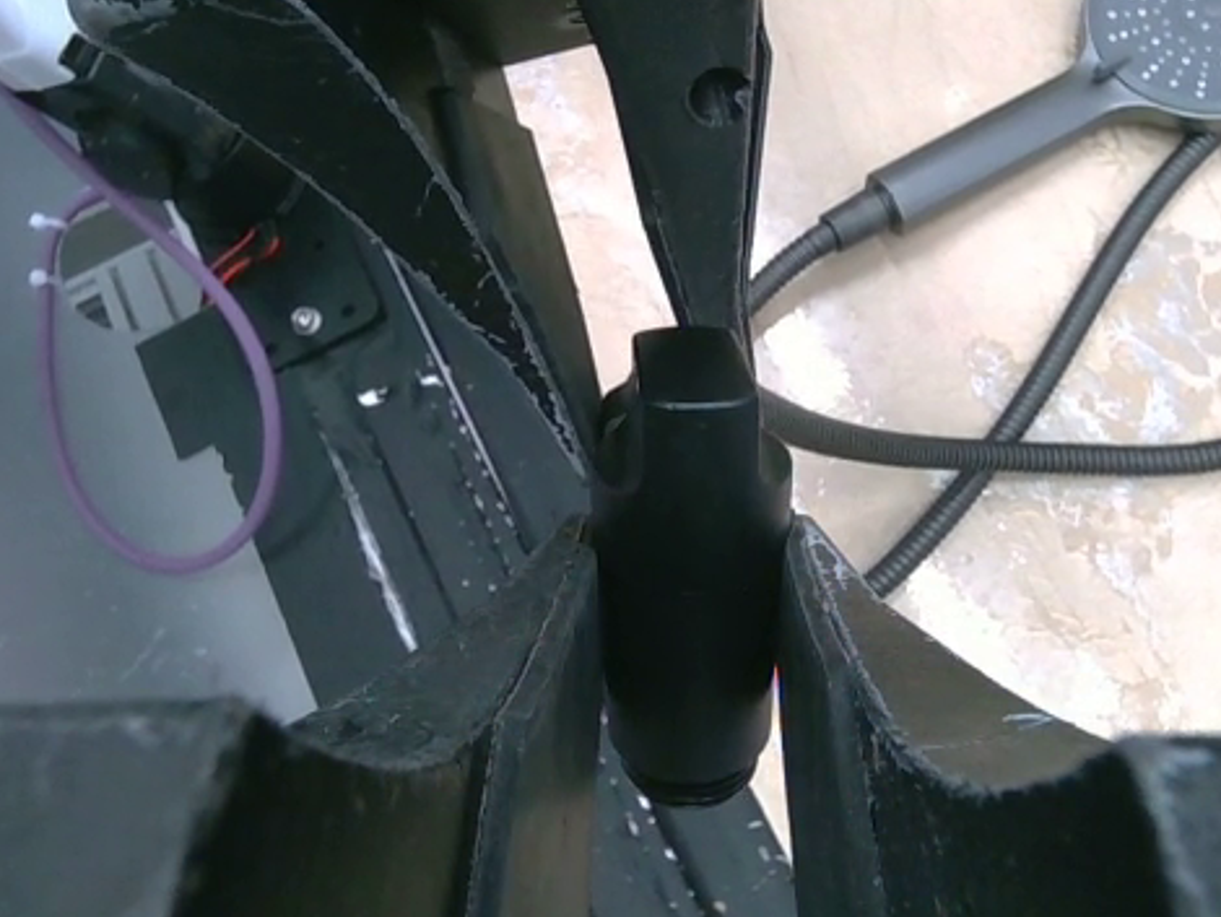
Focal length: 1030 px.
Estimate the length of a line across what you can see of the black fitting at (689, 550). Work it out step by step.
True size ≈ 6.6 cm
Edges: (667, 804), (709, 327)
Size in pixels = √((709 - 667)² + (804 - 327)²) = 479 px
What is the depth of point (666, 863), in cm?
41.9
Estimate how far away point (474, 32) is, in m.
0.161
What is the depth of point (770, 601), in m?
0.130
